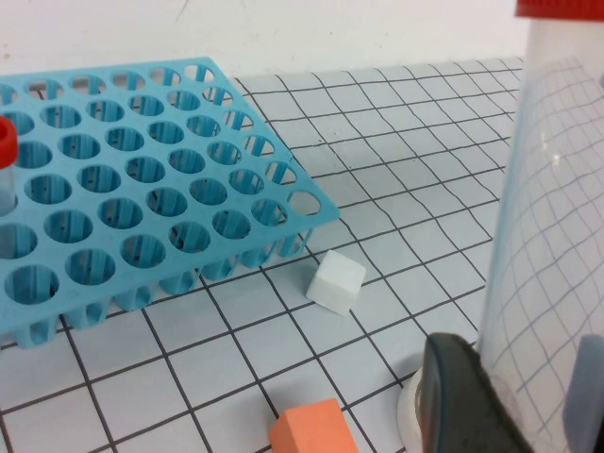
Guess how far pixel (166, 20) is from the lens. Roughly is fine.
~52 cm.
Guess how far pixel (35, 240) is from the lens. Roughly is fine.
~34 cm.
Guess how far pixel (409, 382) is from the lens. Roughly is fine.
~40 cm.
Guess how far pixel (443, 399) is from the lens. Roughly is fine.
~9 cm.
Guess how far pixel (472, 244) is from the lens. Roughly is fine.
~56 cm.
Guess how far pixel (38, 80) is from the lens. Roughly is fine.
~43 cm.
